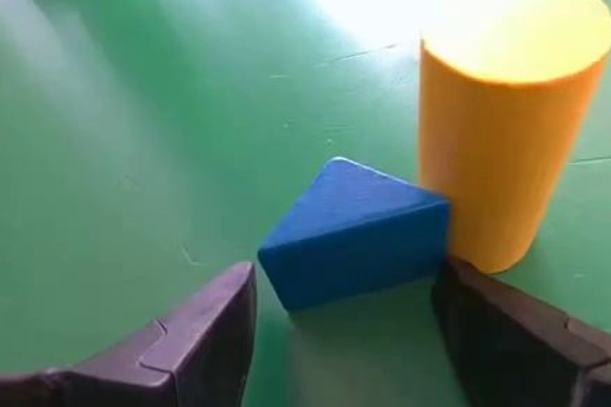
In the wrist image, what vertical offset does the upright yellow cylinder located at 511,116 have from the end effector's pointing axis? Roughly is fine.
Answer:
Up 4 cm
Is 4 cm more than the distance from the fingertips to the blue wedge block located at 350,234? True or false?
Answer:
True
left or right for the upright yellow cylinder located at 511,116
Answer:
Right
